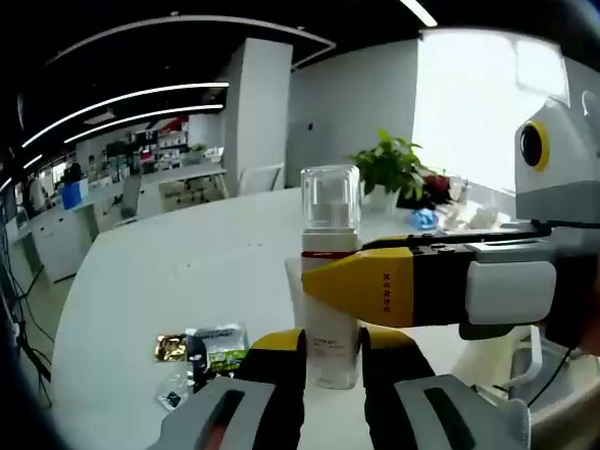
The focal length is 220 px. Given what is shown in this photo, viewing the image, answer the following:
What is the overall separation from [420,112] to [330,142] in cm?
134.0

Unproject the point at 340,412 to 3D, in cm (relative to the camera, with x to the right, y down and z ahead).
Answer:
(4.4, 24.9, 20.3)

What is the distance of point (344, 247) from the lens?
0.094 m

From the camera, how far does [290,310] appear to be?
0.400 m

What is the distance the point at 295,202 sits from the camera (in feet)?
3.469

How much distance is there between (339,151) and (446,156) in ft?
4.670

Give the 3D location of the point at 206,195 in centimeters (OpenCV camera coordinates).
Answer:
(-175.8, -56.1, 376.8)

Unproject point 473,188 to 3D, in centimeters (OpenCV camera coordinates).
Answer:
(160.3, -37.4, 151.9)

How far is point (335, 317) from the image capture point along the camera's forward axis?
9.0 cm

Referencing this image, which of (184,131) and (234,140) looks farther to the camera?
(184,131)

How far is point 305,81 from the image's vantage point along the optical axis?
2968 mm

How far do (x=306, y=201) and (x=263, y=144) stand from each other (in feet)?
9.306

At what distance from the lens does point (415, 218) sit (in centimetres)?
78.4

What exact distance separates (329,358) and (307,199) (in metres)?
0.077

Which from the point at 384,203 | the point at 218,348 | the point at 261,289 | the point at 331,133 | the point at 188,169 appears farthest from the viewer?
the point at 331,133

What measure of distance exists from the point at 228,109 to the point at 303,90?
4.224 ft

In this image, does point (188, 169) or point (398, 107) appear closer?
point (398, 107)

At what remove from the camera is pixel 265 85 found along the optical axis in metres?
2.343

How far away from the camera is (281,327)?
1.184ft

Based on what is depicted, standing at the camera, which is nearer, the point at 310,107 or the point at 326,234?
the point at 326,234

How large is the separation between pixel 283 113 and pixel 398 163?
230.2 cm

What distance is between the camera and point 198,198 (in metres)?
3.681

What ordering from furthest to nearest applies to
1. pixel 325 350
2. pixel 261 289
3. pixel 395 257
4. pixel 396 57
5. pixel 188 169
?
pixel 188 169, pixel 396 57, pixel 261 289, pixel 325 350, pixel 395 257
